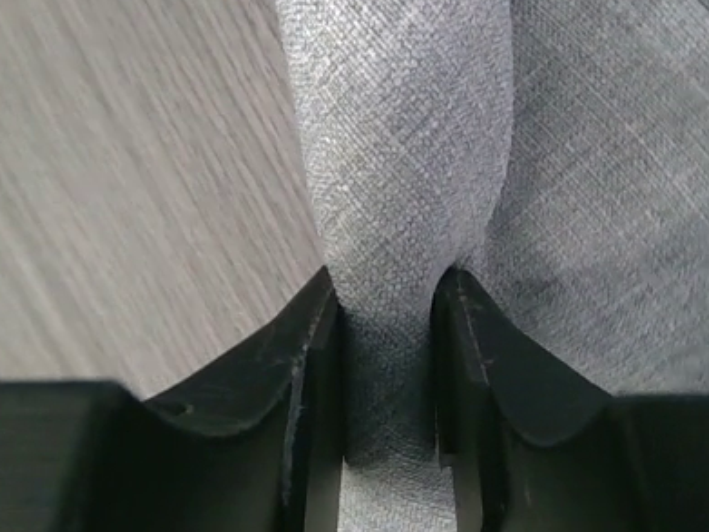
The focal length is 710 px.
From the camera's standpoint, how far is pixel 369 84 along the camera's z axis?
0.105m

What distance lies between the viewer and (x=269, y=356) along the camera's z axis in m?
0.096

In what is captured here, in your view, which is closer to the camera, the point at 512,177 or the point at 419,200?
the point at 419,200

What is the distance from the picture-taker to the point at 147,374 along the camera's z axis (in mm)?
186

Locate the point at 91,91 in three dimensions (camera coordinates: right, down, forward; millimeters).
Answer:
(-59, -39, 160)

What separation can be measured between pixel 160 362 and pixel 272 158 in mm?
63

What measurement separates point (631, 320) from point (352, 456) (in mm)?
60

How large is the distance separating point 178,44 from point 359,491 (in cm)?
9.7

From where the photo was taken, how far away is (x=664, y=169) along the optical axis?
4.93 inches

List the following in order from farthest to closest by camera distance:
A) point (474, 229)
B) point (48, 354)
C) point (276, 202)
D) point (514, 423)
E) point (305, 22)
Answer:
point (48, 354) > point (276, 202) > point (474, 229) > point (305, 22) > point (514, 423)

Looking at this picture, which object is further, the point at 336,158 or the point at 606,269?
the point at 606,269

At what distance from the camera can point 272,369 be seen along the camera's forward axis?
9.1 centimetres

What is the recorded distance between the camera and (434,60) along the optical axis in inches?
4.12

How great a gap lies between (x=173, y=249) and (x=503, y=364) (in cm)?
10.1

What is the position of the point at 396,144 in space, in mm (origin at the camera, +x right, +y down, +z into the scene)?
(6, -19, 108)

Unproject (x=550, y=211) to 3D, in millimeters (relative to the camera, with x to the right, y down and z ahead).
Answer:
(38, -10, 134)

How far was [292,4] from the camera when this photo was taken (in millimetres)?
104

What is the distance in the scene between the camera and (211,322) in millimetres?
174

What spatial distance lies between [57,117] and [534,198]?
0.110 metres

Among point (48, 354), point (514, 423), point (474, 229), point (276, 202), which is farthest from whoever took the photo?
point (48, 354)

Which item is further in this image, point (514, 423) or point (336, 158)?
point (336, 158)

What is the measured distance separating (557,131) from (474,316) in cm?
4.2

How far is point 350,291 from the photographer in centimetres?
11.9
